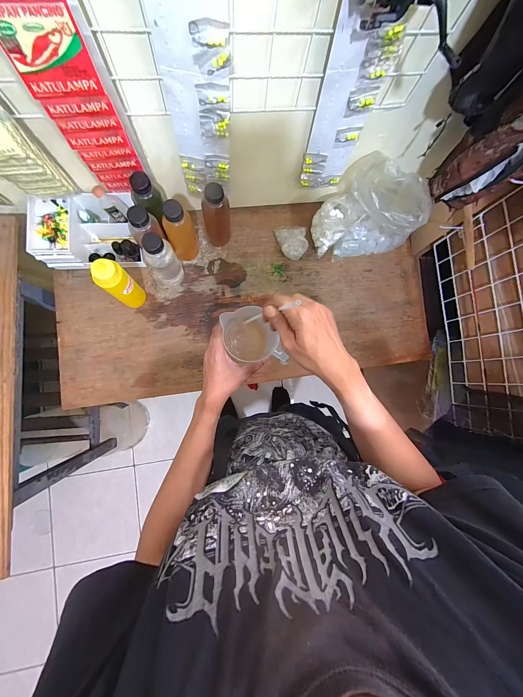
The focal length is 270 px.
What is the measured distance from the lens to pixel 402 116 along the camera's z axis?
0.567 metres

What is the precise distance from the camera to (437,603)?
199 mm

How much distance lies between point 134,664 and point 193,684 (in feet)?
0.166

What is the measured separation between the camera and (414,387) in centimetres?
92.4

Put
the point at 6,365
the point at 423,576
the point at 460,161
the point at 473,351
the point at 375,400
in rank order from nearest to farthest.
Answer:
1. the point at 423,576
2. the point at 375,400
3. the point at 460,161
4. the point at 6,365
5. the point at 473,351

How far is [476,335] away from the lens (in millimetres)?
708

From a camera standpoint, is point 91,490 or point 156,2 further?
point 91,490

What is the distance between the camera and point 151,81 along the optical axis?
43.1 cm

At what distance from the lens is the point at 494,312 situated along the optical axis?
2.144ft

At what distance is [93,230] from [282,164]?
49.9 centimetres

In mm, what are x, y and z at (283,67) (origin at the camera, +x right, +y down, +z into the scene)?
(35, -450, 441)

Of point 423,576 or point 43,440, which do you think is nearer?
point 423,576

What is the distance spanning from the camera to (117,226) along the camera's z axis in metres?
0.727

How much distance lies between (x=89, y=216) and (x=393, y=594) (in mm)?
855

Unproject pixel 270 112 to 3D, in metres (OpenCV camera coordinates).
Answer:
(0.018, -0.444, 0.517)

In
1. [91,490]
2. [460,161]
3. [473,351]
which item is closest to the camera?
[460,161]

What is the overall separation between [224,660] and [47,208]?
2.756 feet

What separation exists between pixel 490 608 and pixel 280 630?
5.87 inches

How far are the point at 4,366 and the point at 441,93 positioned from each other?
1.041 m

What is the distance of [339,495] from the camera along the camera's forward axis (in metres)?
0.286

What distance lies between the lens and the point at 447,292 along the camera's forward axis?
0.790 m

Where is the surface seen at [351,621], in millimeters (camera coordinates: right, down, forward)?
(61, 186, 187)

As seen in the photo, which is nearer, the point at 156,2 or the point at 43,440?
the point at 156,2
